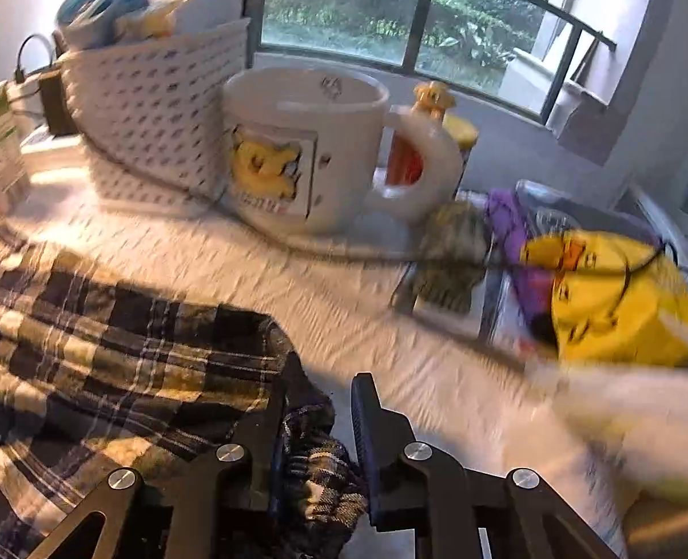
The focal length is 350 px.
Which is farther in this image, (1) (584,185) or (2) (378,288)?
(1) (584,185)

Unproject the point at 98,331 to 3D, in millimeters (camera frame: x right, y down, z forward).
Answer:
(-106, 22, 124)

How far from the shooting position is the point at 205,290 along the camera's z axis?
170mm

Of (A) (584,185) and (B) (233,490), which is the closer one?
(B) (233,490)

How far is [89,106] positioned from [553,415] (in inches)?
10.64

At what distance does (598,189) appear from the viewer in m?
1.54

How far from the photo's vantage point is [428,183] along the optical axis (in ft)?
0.64

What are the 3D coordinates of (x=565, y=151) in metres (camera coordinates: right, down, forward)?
(1.162, -0.675, 1.481)

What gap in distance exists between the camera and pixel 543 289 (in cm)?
16.5

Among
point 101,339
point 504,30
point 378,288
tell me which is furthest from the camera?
point 504,30

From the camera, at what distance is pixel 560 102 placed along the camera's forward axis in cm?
140.9

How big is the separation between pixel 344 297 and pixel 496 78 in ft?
6.48

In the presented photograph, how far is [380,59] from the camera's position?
1.50m

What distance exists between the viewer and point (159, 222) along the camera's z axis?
0.20m

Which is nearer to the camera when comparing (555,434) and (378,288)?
(555,434)

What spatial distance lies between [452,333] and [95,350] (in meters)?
0.16

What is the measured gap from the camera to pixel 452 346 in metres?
0.17

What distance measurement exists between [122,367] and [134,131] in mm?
127

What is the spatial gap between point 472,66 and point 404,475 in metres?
1.98

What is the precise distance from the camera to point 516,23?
130.7cm

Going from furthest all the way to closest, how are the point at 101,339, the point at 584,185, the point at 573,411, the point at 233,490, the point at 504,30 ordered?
the point at 584,185 > the point at 504,30 > the point at 101,339 > the point at 573,411 > the point at 233,490

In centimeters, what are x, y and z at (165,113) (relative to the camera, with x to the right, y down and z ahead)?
(-9.1, -8.8, 15.1)

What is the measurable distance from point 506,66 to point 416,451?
6.963ft
